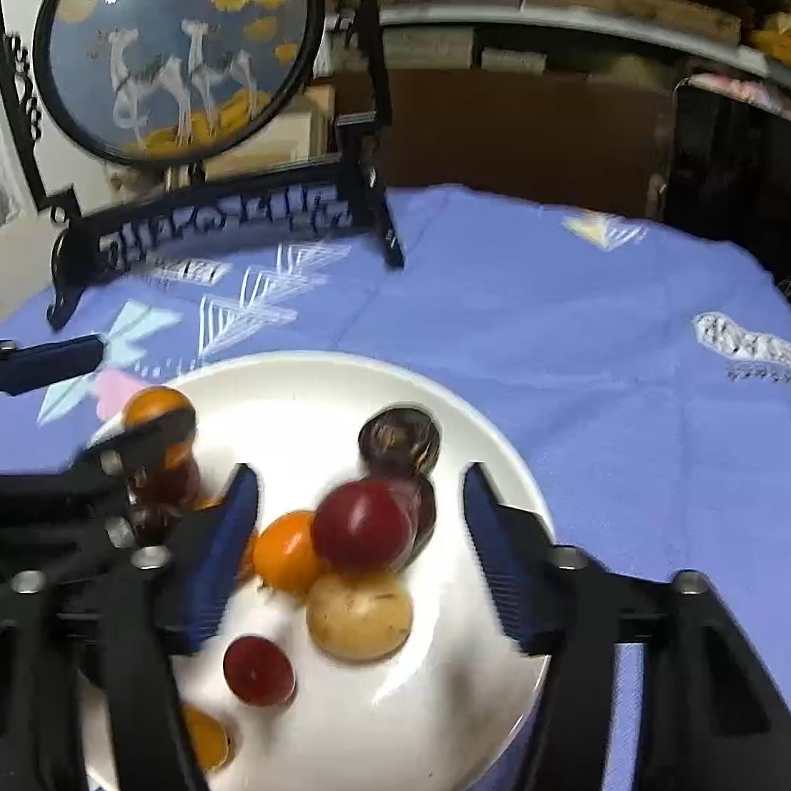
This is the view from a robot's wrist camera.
The red fruit at (365, 524) measures 0.037 metres across.
